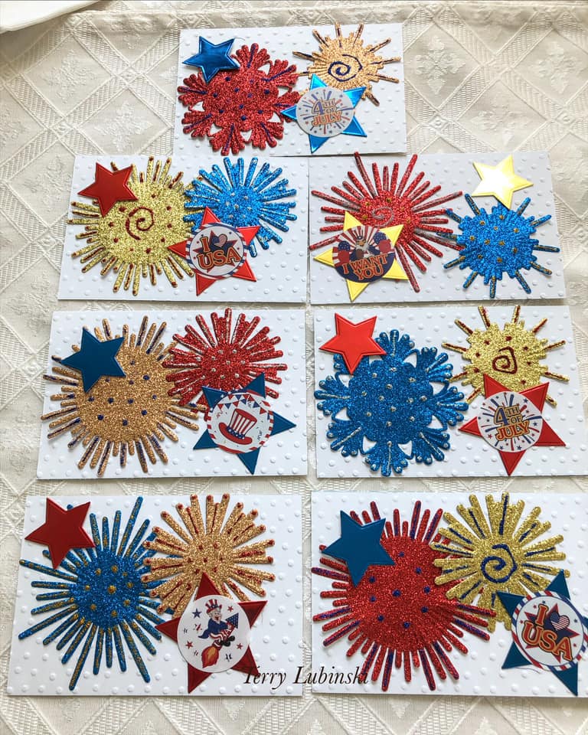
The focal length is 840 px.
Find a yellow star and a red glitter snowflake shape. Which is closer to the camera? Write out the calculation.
Yellow star: at (388, 274), depth ≈ 46.9 cm
Red glitter snowflake shape: at (400, 605), depth ≈ 42.0 cm
Compare the depths: 42.0 < 46.9
Closer to the camera: red glitter snowflake shape
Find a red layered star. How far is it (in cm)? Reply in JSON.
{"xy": [243, 661], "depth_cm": 41.6}
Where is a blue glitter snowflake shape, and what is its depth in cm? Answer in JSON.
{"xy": [99, 599], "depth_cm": 42.5}
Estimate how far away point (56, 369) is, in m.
0.459
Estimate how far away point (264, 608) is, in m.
0.422
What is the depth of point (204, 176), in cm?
48.9
